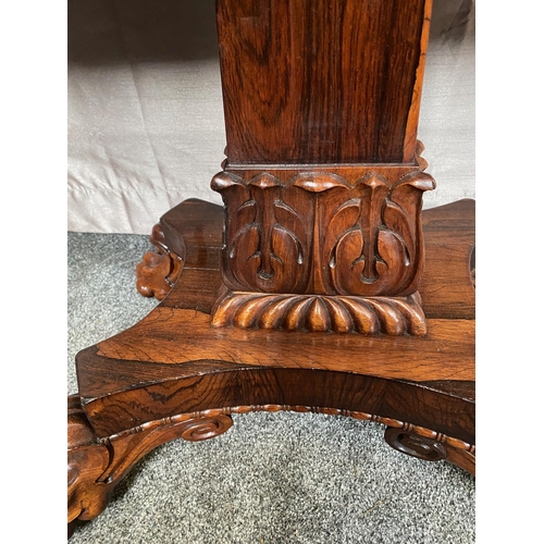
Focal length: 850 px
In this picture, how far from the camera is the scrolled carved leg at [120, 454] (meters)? 0.729
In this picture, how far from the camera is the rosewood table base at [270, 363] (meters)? 0.695
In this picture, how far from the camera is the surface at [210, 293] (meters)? 0.793
